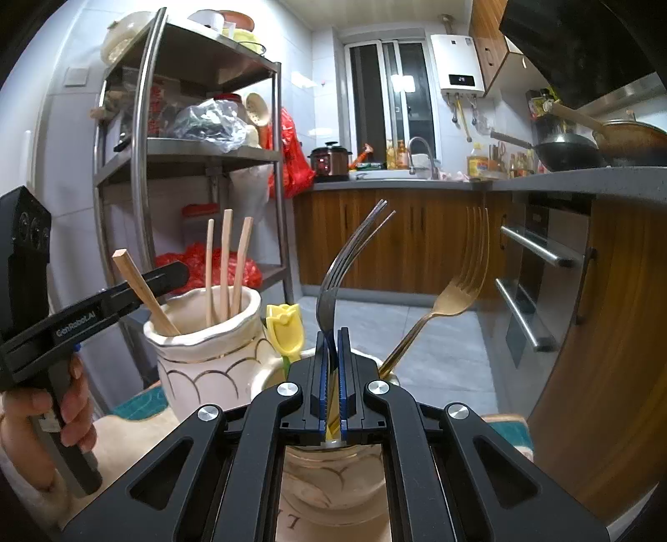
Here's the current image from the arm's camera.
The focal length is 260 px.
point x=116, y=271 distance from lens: 60.7 centimeters.
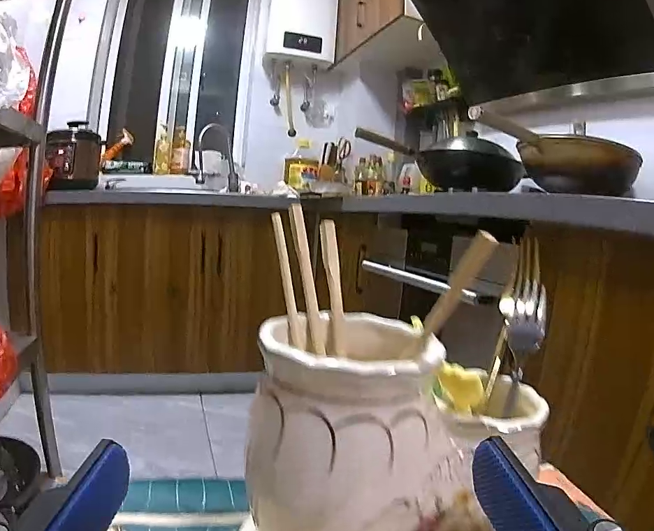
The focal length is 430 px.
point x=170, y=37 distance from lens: 200.2 centimeters.
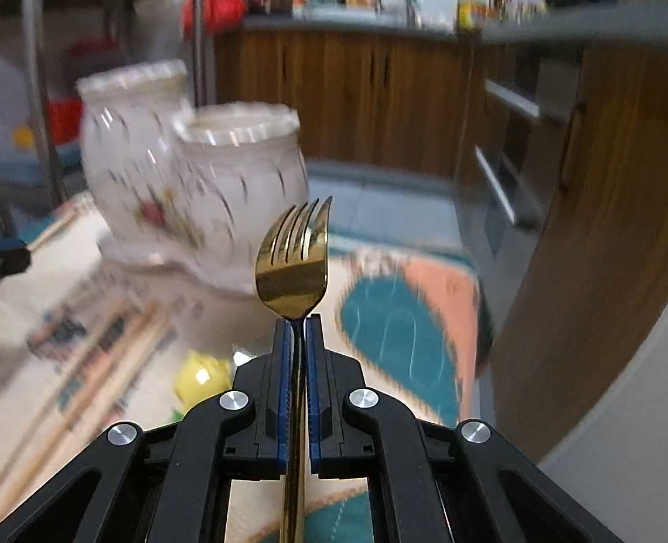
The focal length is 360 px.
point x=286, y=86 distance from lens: 149.1 centimeters.
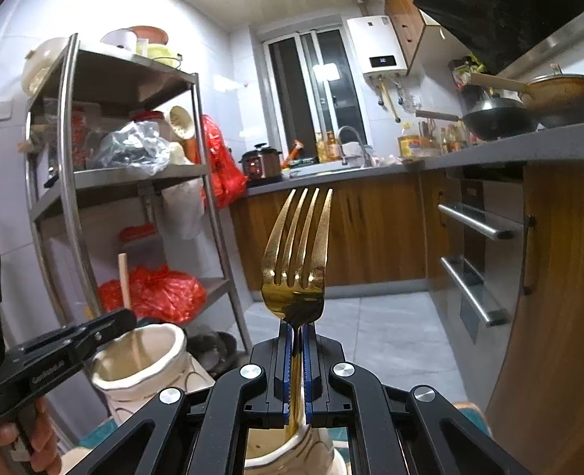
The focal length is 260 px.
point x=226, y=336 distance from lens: 102.6 centimeters.
